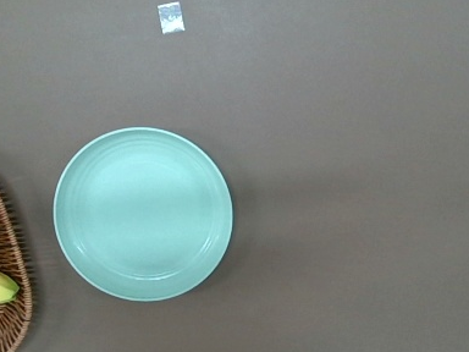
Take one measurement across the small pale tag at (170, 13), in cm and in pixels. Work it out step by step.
True size ≈ 3.0 cm
Endpoints: (168, 2), (173, 31)
Apparent size = sqrt((173 - 168)^2 + (31 - 2)^2) = 29 px
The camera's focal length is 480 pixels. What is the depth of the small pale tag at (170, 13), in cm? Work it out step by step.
Depth = focal length * true size / apparent size = 480 * 3.0 / 29 = 49.7 cm
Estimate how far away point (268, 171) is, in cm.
53.7
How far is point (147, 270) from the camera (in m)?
0.554
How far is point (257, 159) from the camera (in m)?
0.534
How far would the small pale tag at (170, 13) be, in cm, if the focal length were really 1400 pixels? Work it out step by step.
Depth = focal length * true size / apparent size = 1400 * 3.0 / 29 = 144.8 cm
